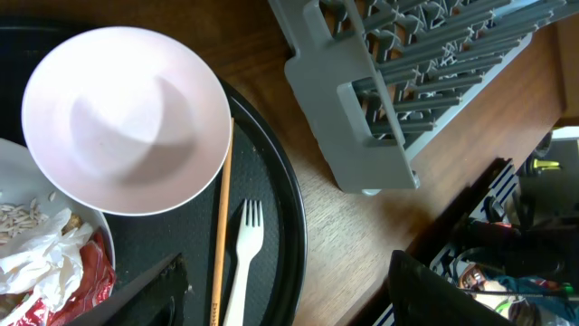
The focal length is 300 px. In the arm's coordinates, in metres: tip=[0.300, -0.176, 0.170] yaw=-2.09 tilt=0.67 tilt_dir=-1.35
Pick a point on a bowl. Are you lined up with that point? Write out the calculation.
Bowl: at (127, 118)
Where the gripper would land if lowered vertically: (183, 197)
Offset right in the picture ~ -0.043 m
Offset up in the picture ~ 0.064 m
Picture right, in the arm's axes = (cos(yaw), sin(yaw)) = (cos(-2.09), sin(-2.09)) = (-0.496, -0.868)
Picture up, in the arm's axes = (-sin(yaw), cos(yaw)) = (0.868, -0.496)
Move = offset right * picture right + offset up * picture up = -0.043 * (-0.496, -0.868) + 0.064 * (0.868, -0.496) = (0.077, 0.006) m
New position = tip + move = (0.300, -0.176) + (0.077, 0.006) = (0.377, -0.170) m
Length of the move = sqrt(0.077**2 + 0.006**2) = 0.077 m
Lined up (within 0.02 m)? 0.077 >= 0.02, so no
